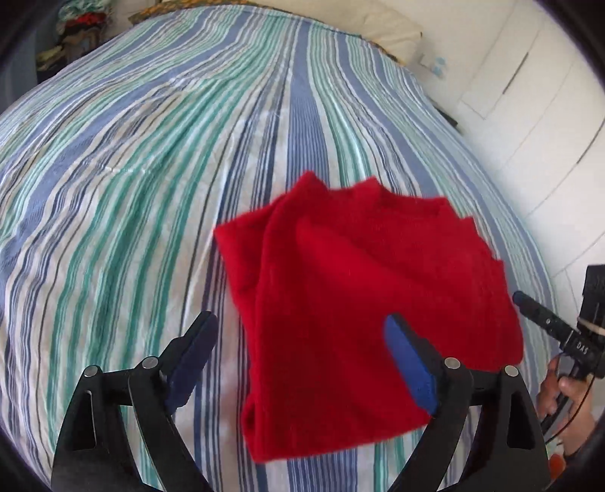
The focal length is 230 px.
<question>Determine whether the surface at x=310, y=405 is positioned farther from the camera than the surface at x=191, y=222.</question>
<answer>no</answer>
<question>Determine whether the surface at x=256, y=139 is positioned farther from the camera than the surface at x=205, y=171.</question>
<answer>yes</answer>
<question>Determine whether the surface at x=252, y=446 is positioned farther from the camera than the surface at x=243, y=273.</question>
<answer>no</answer>
